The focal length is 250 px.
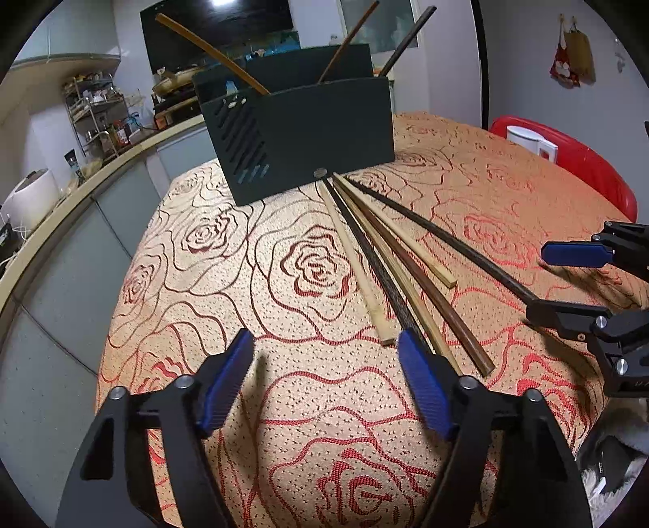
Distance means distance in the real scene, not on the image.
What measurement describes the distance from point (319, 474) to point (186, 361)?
104mm

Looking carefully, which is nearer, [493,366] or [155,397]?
[155,397]

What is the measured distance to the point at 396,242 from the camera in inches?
6.88

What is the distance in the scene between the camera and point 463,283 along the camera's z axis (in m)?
0.142

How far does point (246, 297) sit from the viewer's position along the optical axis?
6.50 inches

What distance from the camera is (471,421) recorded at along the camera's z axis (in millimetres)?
53

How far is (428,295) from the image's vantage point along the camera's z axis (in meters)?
0.140

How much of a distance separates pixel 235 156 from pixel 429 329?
0.238 m

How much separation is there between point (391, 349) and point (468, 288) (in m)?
0.065

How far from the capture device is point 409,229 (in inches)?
7.39

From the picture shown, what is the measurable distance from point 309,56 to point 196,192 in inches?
10.26

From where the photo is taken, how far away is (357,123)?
246mm

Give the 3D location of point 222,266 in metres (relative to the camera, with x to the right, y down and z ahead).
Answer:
(-0.084, -0.003, 0.196)

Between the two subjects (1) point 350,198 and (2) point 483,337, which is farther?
(1) point 350,198

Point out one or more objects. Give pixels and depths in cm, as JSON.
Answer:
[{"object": "utensil holder", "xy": [316, 134], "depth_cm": 24.2}, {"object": "loose chopsticks", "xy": [389, 260], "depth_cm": 16.5}, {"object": "tablecloth", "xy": [283, 406], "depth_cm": 10.8}]

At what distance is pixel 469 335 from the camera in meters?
0.112

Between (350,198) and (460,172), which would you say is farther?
(460,172)

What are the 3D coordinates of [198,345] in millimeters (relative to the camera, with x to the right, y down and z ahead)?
(-80, 48, 142)
